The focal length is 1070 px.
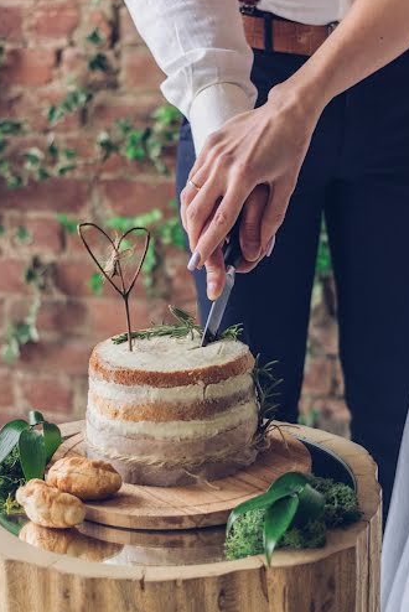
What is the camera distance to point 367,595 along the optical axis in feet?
3.37

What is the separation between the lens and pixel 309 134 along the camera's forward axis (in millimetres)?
1161

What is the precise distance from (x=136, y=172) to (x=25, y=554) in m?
1.42

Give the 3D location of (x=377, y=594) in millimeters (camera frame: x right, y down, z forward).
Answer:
(173, 288, 1077)

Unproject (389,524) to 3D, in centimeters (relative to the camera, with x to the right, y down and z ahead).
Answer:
(24, 28, 139)

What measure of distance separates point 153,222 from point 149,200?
5cm

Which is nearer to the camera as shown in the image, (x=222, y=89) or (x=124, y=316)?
(x=222, y=89)

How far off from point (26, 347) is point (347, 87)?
138 cm

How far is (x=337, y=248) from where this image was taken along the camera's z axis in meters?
1.47

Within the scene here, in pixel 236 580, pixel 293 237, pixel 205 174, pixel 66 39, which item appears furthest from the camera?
pixel 66 39

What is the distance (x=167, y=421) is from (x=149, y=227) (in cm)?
128

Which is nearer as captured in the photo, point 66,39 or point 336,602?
point 336,602

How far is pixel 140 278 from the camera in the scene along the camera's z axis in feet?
7.59

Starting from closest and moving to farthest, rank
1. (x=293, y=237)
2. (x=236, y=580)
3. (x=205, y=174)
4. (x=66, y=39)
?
(x=236, y=580), (x=205, y=174), (x=293, y=237), (x=66, y=39)

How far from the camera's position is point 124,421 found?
1057 mm

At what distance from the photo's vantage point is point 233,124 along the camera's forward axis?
1.16 meters

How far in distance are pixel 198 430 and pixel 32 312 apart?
1.38 metres

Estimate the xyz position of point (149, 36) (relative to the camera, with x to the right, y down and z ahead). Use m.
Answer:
(-0.07, -0.35, 1.36)

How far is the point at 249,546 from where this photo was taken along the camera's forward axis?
36.9 inches

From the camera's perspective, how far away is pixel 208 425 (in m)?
1.05

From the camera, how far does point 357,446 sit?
1194mm

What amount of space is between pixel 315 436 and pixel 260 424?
12 cm

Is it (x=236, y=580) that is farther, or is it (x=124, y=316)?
(x=124, y=316)
